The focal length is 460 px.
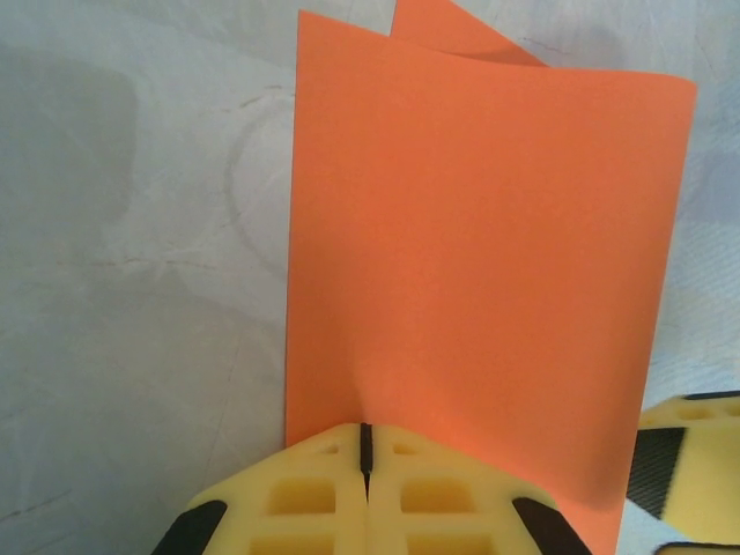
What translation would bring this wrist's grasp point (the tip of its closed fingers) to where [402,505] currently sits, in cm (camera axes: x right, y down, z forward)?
(0.5, -0.4, -3.0)

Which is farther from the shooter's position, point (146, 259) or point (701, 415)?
point (701, 415)

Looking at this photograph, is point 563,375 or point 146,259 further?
point 563,375

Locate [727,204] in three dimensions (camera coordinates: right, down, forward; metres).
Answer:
(0.160, -0.033, 0.197)

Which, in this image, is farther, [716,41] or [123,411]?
[716,41]

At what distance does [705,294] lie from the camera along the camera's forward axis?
20.6 cm

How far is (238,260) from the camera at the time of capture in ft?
0.232

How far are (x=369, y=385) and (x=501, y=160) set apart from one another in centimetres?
5.4

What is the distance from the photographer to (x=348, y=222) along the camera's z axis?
0.265 ft

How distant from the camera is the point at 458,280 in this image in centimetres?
9.6

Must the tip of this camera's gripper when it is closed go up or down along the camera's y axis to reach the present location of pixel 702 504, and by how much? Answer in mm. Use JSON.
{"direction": "down", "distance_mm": 28}

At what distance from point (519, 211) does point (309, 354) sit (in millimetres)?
56

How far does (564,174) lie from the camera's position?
0.345 ft

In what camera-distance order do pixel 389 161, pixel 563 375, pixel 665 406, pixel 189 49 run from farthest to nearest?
1. pixel 665 406
2. pixel 563 375
3. pixel 389 161
4. pixel 189 49

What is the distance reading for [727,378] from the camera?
261 millimetres

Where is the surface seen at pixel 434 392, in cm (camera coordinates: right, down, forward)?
(1.5, 2.5, 9.9)

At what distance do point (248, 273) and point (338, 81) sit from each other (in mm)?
34

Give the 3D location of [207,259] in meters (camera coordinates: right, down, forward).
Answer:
(-0.023, -0.003, 0.068)

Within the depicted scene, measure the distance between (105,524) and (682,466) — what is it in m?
0.143

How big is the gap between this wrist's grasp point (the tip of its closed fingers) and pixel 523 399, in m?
0.044

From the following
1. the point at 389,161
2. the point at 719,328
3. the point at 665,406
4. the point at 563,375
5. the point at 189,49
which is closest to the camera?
the point at 189,49

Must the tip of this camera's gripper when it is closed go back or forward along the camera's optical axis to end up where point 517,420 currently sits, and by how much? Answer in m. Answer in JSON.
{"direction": "forward", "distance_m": 0.020}

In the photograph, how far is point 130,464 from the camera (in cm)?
6.7

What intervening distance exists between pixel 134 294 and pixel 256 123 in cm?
3.0

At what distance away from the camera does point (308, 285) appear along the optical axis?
0.079 meters

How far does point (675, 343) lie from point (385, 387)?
0.168 meters

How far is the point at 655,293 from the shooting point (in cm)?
12.5
